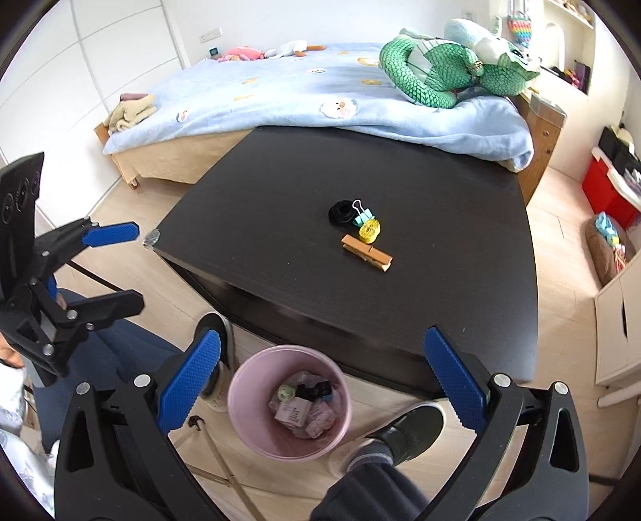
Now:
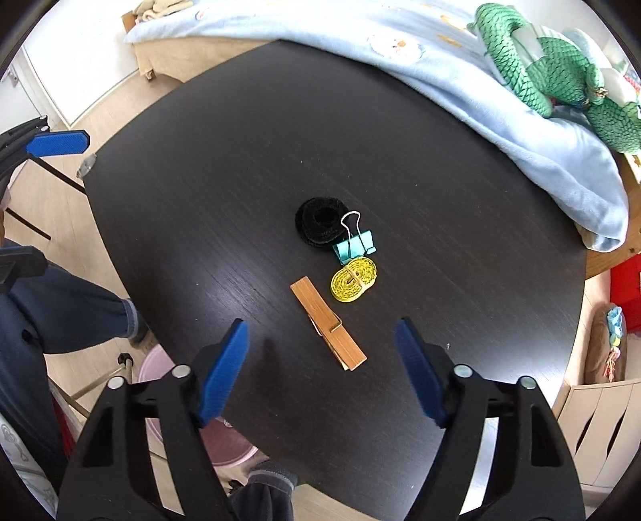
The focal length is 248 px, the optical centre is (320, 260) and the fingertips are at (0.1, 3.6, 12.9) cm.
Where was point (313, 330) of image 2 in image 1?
[359, 259]
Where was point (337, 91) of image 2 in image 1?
[317, 150]
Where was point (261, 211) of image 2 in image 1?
[308, 220]
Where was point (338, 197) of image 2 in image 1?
[346, 199]
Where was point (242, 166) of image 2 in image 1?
[284, 203]
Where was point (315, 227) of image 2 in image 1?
[341, 215]
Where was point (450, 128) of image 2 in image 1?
[390, 147]
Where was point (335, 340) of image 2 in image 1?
[373, 255]
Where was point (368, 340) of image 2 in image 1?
[389, 251]
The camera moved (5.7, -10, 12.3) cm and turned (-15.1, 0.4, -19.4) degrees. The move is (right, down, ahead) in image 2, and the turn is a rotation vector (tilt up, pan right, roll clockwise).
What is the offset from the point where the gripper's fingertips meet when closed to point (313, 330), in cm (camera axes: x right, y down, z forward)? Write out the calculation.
Same point in image 1: (359, 259)
Lens distortion: small
Corrected for the turn = (359, 259) rotated by (15.1, -0.4, 19.4) degrees = (368, 207)
Disparity in y = 207 − 330 = -123 px
Pixels from centre = 207 − 260 = -53 px
Depth = (focal length × move down − pixels from centre × move ahead) / disparity = (248 × (-10) − (-53) × 12.3) / (-123) = (-2480 − (-651.9)) / (-123) = -1828.1 / (-123) = 14.9 cm
Right of the camera = (x − centre x) × depth / focal length = (313 − 320) × 14.9 / 248 = -0.4 cm
Down from the camera = (y − centre y) × depth / focal length = (330 − 260) × 14.9 / 248 = 4.2 cm
From the fingertips = (right, down, depth) − fingertips = (-0.4, 4.2, 14.9) − (0.1, 3.6, 12.9) = (-0.5, 0.6, 2.0) cm
Between the fingers? no
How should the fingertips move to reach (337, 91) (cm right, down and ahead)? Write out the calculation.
Same point in image 1: (317, 150)
Lens distortion: significant, but it mostly cancels in the depth
Corrected for the turn = (317, 150) rotated by (15.1, -0.4, 19.4) degrees = (370, 67)
Disparity in x = 370 − 337 = 33 px
Pixels from centre = 370 − 320 = 50 px
Depth = (focal length × move right − pixels from centre × move ahead) / disparity = (248 × 5.7 − 50 × 12.3) / 33 = (1413.6 − 615) / 33 = 798.6 / 33 = 24.2 cm
Right of the camera ≈ 2.1 cm
Down from the camera ≈ -19.8 cm
From the fingertips = (right, down, depth) − fingertips = (2.1, -19.8, 24.2) − (0.1, 3.6, 12.9) = (2.0, -23.4, 11.3) cm
Between the fingers? no
